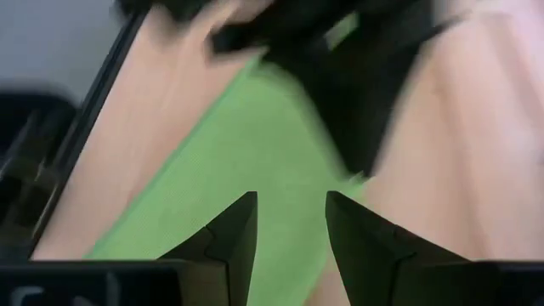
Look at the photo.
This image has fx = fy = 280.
Is the spot at column 127, row 200 at a shallower depth than the spot at column 305, row 41? Write 1 for yes and 0 for no.
0
Of the spot at column 530, row 257 and the spot at column 355, row 125, is the latter farther from the camera? Write 1 for yes and 0 for no.
0
How far does the spot at column 223, row 175 lie from the point of view of this shot? (in cm) Round it.
22 centimeters.
What's the distance between the spot at column 485, row 155 and the spot at column 305, row 41? (in cm) Round it.
21 centimeters.
What is the distance between the camera and the spot at column 494, row 141? (in cm) Round it.
24 centimeters.
How far back from the lens is the spot at column 485, row 155? (in cm) Round it.
24 centimeters.
Work out how far the spot at column 530, row 257 is from the spot at column 494, row 141. (in cm) Round it.
10 centimeters.
